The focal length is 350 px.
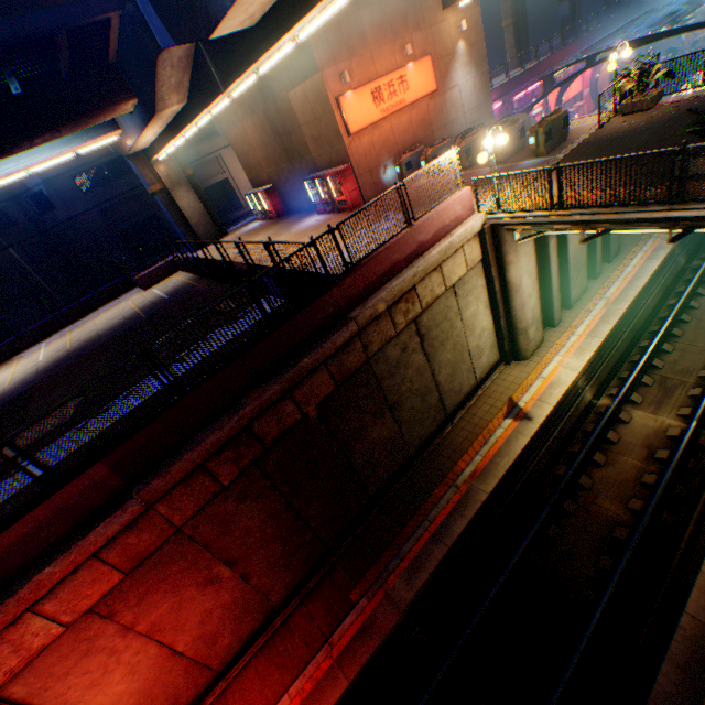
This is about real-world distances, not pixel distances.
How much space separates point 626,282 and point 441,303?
410 inches

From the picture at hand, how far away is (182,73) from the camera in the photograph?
12.8 m

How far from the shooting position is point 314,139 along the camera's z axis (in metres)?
18.2

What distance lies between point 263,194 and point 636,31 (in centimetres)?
2997

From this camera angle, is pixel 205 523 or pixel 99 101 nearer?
pixel 205 523

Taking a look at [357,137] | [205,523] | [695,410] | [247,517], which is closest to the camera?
[205,523]

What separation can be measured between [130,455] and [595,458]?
43.0 feet

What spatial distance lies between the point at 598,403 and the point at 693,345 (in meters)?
4.47

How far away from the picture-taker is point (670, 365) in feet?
43.1

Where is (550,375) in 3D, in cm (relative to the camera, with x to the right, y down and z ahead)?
(747, 85, 1331)

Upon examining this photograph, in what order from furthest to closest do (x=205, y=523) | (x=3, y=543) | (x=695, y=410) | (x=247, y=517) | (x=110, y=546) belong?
(x=695, y=410)
(x=247, y=517)
(x=205, y=523)
(x=110, y=546)
(x=3, y=543)

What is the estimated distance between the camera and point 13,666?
639cm

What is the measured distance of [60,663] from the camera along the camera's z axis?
6.88 meters

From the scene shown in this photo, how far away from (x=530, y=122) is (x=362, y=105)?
8777 mm

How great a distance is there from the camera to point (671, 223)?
8133 mm

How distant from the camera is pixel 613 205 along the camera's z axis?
341 inches

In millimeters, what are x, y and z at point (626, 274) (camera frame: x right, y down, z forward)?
(12498, -3546, 16094)

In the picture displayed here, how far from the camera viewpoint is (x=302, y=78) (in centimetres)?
1627

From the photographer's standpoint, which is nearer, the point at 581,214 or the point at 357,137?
the point at 581,214

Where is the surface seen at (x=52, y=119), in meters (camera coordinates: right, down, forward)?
(-11.23, -8.72, 13.19)

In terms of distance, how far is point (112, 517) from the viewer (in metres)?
6.64

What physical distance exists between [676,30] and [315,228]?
23783 millimetres

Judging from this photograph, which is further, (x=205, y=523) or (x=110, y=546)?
(x=205, y=523)
